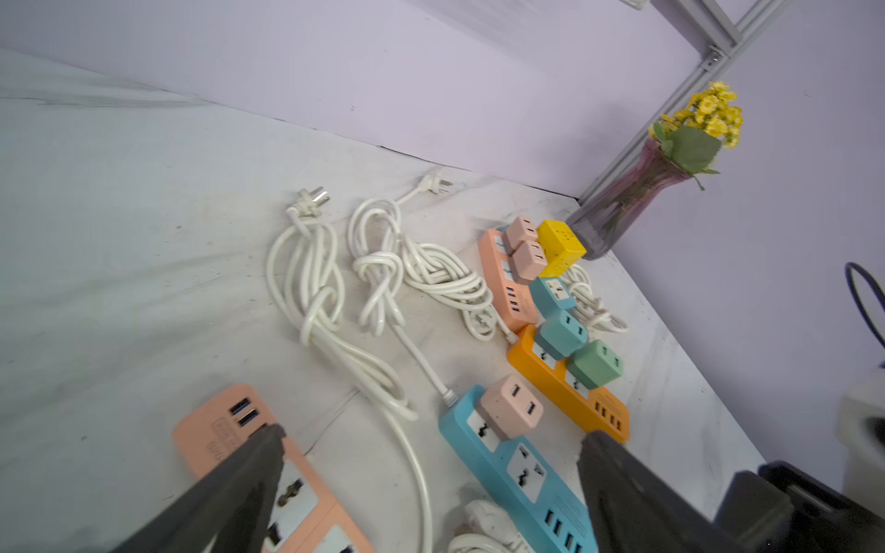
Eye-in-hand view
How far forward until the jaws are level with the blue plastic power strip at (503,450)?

124mm

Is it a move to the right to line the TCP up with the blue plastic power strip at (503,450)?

yes

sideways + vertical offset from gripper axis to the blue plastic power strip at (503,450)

right: 63mm / down: 179mm

